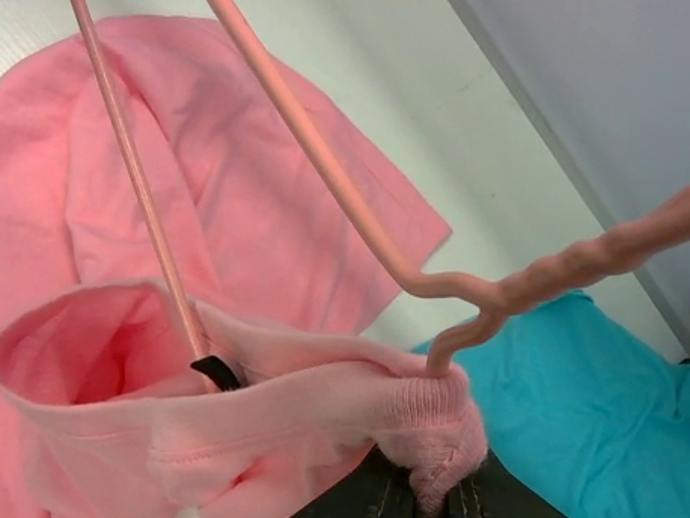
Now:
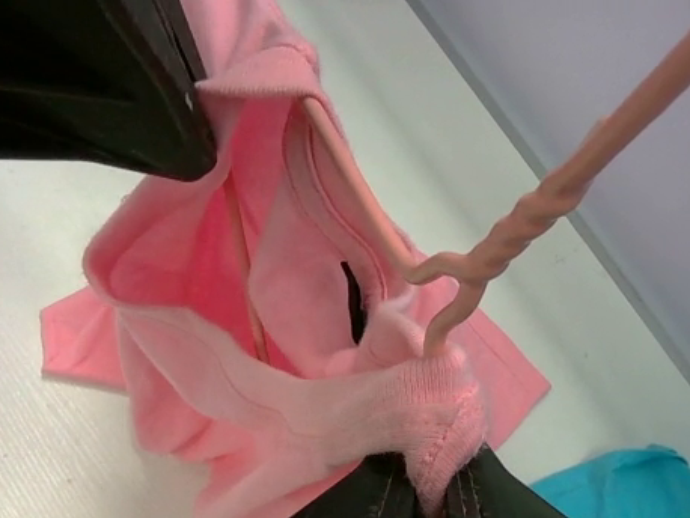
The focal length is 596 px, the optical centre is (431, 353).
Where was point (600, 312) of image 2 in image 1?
[507, 146]
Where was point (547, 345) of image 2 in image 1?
[451, 186]
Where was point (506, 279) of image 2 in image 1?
[404, 112]
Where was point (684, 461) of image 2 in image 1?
[590, 299]
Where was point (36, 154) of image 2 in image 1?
moved
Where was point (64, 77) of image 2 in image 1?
moved
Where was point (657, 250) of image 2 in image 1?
[568, 73]
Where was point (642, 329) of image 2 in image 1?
[551, 162]
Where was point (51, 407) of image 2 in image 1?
out of view
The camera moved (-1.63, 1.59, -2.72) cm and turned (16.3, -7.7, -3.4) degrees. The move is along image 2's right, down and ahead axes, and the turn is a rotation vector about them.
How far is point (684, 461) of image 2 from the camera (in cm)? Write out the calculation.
In image 1: (590, 299)
Lens distortion: small
Corrected for the turn = (590, 299) rotated by (-16.3, 7.7, 3.4) degrees = (682, 485)
Shift in y = 485 - 461 = 24 px
Pixels from centre = 485 - 353 = 132 px
Depth = (focal length · move down - pixels from centre · move ahead) / shift = (596 · 1.59 - 132 · (-2.72)) / 24 = (947.64 - (-359.04)) / 24 = 1306.68 / 24 = 54.4 cm
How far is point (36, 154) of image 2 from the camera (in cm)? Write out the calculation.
In image 1: it moved, so can't triangulate
Depth by eye ≈ 12.6 cm
